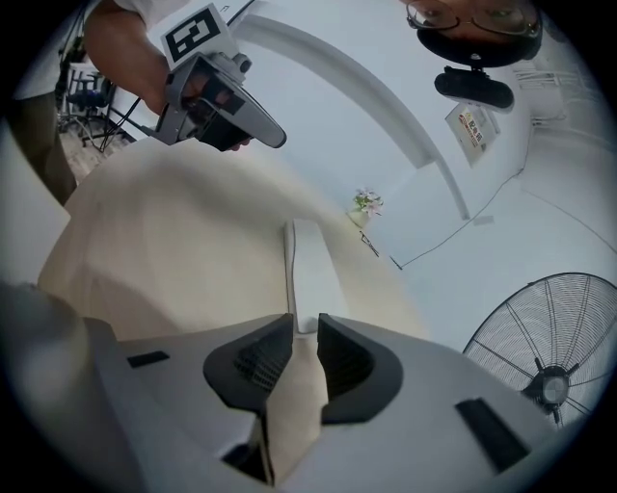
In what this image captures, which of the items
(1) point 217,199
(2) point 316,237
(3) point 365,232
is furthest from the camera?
(3) point 365,232

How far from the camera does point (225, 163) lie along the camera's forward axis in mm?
251

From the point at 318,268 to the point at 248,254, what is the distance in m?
0.082

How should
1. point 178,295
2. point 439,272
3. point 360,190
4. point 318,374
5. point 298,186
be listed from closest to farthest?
point 178,295 → point 318,374 → point 298,186 → point 360,190 → point 439,272

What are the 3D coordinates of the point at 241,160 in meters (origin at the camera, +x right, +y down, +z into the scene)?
(-0.166, -0.212, 0.315)

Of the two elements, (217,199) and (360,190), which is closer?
(217,199)

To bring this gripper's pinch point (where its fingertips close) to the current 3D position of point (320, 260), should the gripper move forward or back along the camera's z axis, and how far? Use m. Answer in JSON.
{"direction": "forward", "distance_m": 0.079}

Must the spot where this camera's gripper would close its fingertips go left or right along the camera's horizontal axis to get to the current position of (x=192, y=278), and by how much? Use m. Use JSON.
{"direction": "left", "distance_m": 0.081}

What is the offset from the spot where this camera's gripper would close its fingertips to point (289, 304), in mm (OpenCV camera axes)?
(-11, 6, 30)

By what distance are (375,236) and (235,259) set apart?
121.0 cm

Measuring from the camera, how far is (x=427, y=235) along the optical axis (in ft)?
3.591

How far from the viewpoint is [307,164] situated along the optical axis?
38.42 inches

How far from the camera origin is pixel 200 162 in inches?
7.67

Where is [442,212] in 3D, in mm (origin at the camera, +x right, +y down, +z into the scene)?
(1133, -280, 969)

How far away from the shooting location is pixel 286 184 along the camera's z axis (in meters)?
0.412

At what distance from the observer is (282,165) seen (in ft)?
1.910

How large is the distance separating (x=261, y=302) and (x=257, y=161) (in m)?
0.422

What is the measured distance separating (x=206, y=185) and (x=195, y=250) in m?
0.118

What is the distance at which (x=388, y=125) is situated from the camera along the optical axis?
773 mm

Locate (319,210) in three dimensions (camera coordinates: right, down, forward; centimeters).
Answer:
(3.5, -10.9, 44.7)

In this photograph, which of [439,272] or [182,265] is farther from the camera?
[439,272]

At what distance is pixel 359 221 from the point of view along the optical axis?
2.277 ft

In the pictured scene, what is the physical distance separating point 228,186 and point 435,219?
57.28 inches

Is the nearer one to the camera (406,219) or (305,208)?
(305,208)

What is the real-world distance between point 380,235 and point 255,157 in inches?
42.74

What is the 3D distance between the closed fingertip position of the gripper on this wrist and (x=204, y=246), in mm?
102

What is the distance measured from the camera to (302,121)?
81.6 centimetres
